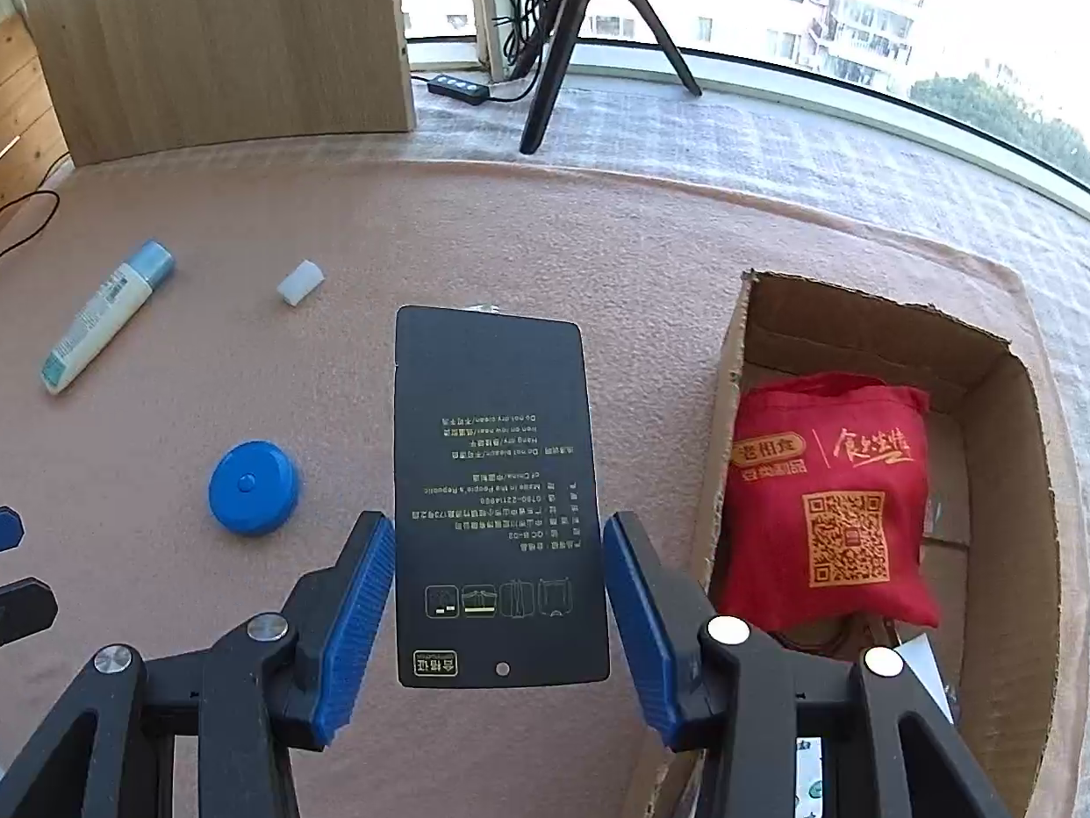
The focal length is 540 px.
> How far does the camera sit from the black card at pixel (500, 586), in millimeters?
116
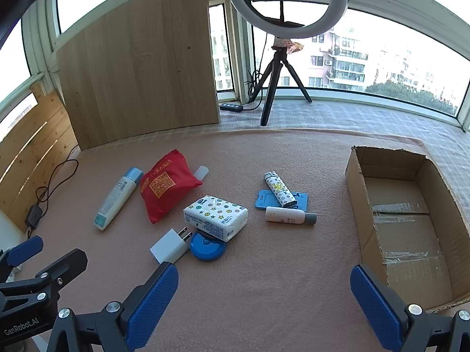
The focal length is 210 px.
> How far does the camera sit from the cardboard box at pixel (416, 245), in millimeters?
249
